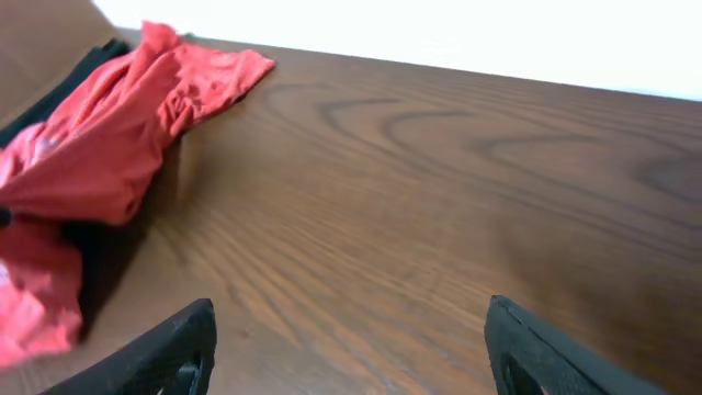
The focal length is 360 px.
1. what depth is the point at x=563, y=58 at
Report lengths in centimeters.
The depth is 34.9 centimeters.
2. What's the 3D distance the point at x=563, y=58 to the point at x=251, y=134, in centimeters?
I get 36.6 centimeters.
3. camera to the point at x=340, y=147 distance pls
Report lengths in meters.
Estimated at 0.411 meters.
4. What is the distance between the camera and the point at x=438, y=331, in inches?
About 10.8 inches from the camera.
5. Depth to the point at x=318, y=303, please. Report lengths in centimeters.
It's about 31.6 centimeters away.
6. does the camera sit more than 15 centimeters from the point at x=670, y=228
yes
